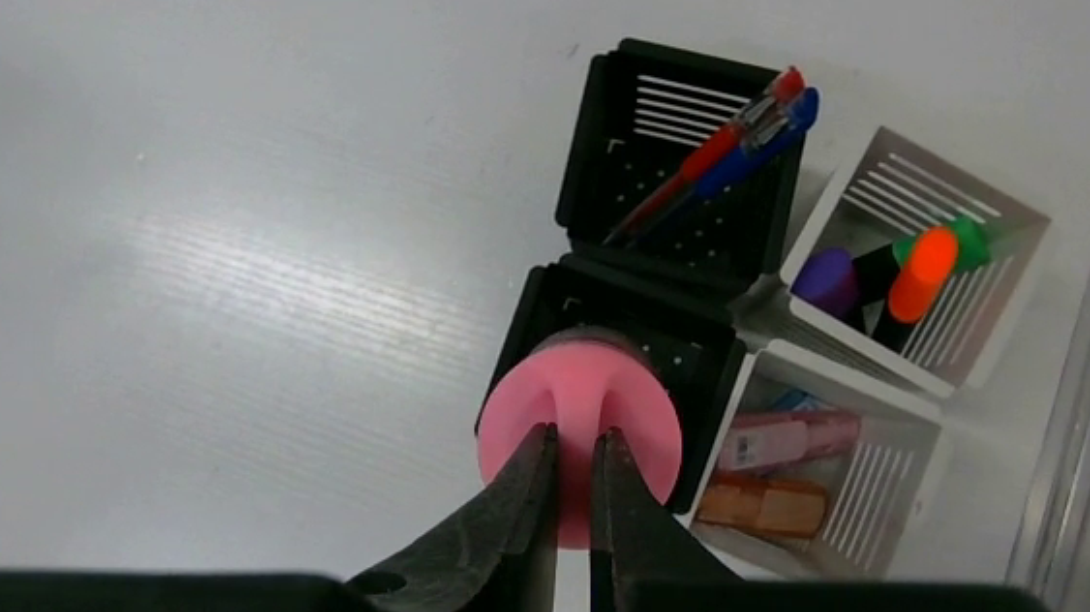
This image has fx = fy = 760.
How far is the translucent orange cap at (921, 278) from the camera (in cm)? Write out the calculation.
True size ≈ 4.1 cm
Endpoints: (898, 321), (949, 229)
Apparent size = √((949 − 898)² + (321 − 229)²) = 105 px
Depth = focal length × true size ÷ apparent size = 760 × 4.1 ÷ 105 = 29.7 cm
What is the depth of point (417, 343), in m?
0.389
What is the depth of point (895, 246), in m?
0.325
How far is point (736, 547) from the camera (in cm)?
31.8
